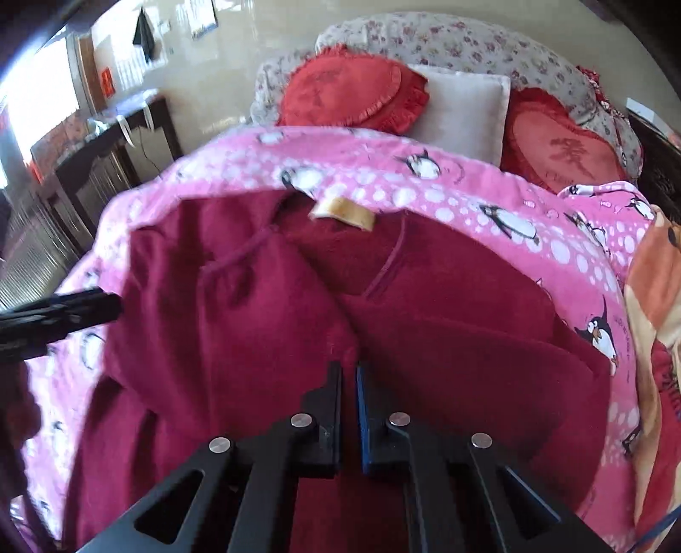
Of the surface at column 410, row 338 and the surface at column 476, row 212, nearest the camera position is the surface at column 410, row 338.
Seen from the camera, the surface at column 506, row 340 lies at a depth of 11.2 cm.
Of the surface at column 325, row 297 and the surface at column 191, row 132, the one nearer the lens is the surface at column 325, row 297.
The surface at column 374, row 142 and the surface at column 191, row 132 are 160.7 cm apart.
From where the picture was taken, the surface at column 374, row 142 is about 27.1 cm away.
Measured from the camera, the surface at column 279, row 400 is 13.1 cm away.
